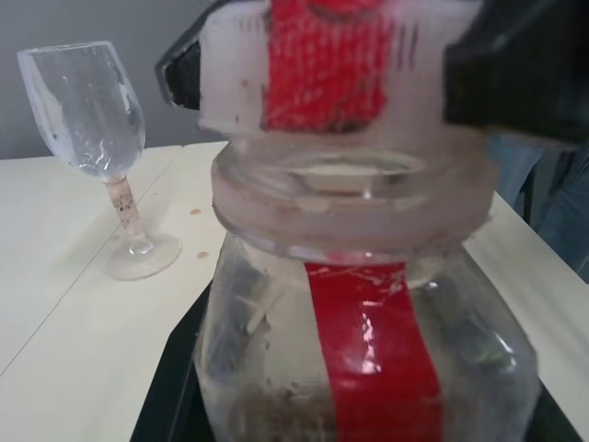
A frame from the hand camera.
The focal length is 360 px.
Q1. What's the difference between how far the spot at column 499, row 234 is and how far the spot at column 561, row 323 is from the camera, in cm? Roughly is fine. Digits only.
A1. 9

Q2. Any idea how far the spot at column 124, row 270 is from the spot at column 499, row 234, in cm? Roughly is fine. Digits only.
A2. 35

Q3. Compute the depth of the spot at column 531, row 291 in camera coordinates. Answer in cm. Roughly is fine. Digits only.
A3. 27

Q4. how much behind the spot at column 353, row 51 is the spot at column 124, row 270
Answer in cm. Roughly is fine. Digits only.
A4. 29

